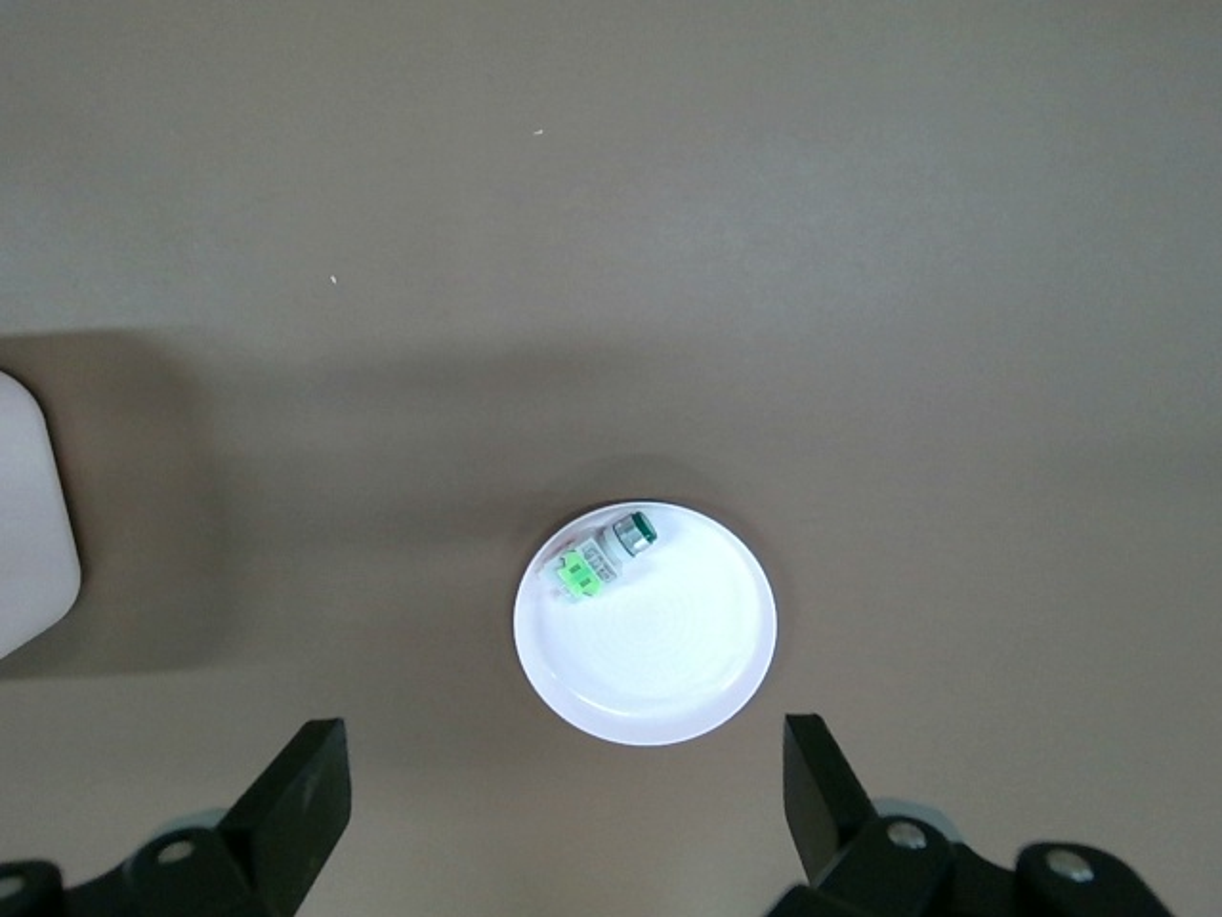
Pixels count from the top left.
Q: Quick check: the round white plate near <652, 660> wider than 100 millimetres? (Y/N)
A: Y
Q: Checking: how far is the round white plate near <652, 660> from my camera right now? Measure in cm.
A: 54.0 centimetres
